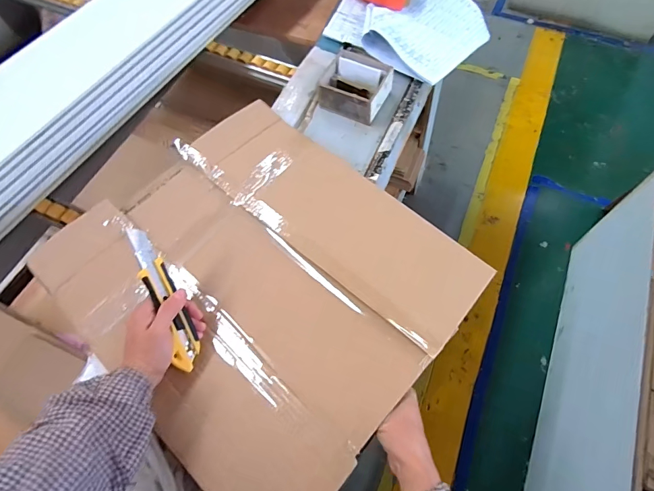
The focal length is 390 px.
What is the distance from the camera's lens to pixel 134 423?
419 millimetres

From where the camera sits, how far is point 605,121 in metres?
1.594

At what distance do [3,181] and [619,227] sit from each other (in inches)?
53.42

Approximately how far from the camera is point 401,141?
2.370 ft

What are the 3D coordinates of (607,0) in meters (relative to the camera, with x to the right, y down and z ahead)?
(1.412, -1.235, 1.735)

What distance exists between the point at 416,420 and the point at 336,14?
795 millimetres

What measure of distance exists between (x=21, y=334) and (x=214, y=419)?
92.8 centimetres

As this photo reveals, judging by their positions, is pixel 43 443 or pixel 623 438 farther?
pixel 623 438

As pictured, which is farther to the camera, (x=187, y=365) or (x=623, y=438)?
(x=623, y=438)

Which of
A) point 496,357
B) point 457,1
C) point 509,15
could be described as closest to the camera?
point 457,1

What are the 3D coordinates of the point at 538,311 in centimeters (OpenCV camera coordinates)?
(75.8, 23.2, 132.8)

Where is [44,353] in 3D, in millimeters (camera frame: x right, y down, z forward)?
(-763, 289, 1161)

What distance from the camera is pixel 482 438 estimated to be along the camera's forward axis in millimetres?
1140

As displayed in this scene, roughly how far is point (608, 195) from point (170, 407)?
168.4cm

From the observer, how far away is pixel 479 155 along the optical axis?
1582 millimetres

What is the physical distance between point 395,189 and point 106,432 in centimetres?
100.9

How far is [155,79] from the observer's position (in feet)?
2.469

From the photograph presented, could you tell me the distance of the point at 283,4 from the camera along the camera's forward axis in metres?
0.972

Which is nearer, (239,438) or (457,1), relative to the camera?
(239,438)

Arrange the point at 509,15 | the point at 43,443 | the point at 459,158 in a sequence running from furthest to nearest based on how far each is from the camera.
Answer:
the point at 509,15 → the point at 459,158 → the point at 43,443

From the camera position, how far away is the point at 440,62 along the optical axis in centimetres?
73.1

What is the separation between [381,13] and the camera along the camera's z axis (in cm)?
76.3

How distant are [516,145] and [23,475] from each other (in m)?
1.739
